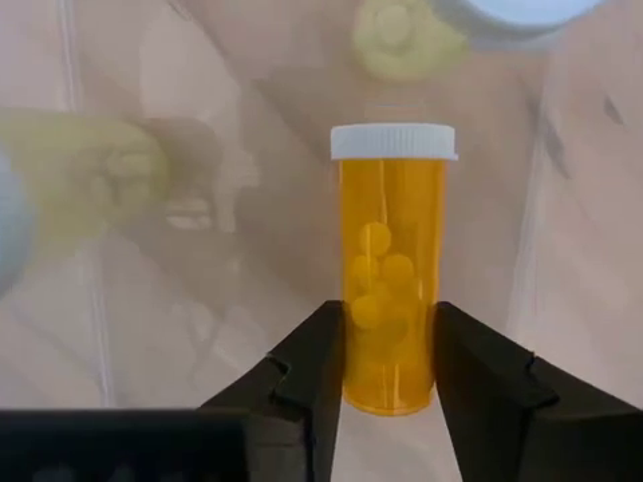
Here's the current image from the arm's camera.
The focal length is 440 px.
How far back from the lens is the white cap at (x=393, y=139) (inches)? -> 3.3
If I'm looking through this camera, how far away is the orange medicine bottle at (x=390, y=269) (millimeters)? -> 91
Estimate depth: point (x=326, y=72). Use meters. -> 0.109
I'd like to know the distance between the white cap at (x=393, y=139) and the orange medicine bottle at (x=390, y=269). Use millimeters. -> 27
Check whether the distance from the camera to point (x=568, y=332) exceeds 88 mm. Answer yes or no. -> Yes.
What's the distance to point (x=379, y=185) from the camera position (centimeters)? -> 8.8
